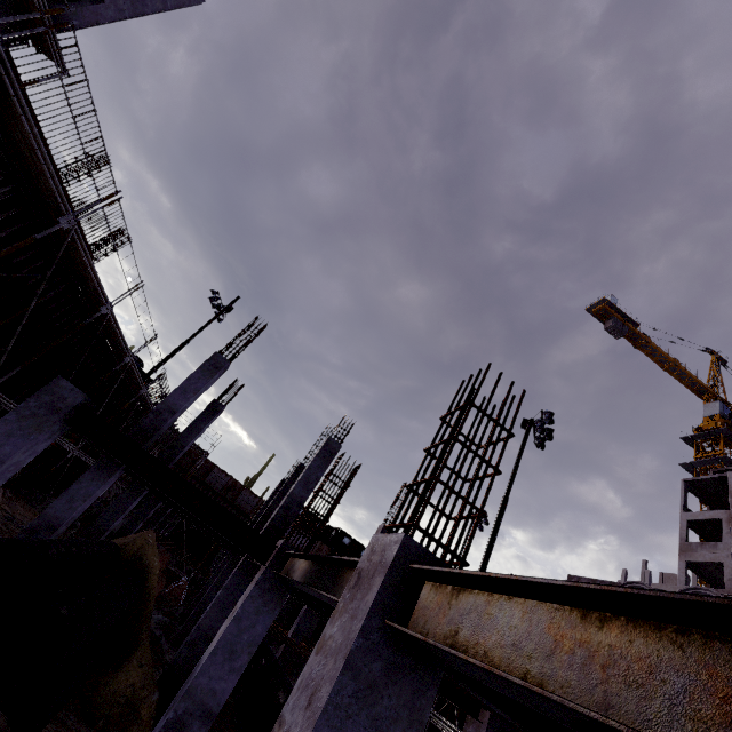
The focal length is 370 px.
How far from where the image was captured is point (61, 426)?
649cm

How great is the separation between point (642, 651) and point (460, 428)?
6.64ft

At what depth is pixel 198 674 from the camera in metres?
5.59

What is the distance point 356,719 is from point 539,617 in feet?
4.20

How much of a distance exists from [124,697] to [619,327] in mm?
61485

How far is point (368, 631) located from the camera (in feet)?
7.30

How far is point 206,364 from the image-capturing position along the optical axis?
12.6 m

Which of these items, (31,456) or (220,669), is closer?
(220,669)

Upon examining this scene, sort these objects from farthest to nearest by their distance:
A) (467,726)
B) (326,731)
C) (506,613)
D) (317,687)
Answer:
(467,726), (317,687), (326,731), (506,613)

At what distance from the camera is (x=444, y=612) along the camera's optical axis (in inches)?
82.9

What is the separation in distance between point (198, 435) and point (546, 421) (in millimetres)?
19430

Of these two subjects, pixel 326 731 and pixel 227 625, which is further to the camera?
pixel 227 625

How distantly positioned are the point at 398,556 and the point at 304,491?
10226 millimetres

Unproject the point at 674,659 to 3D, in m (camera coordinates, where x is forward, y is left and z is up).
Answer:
(1.09, -0.92, -0.88)

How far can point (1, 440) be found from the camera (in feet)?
19.3

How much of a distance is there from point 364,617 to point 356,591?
0.35 meters

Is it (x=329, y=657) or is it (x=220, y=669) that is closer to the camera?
(x=329, y=657)

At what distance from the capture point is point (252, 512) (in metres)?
40.0

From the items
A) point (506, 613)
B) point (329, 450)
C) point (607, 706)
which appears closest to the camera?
point (607, 706)

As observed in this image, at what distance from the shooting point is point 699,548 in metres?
32.2

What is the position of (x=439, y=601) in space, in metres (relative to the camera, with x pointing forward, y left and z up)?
(2.21, -0.44, -1.42)

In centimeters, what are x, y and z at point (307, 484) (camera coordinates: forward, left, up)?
(1216, 196, -393)

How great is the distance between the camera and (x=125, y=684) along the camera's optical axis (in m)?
8.37
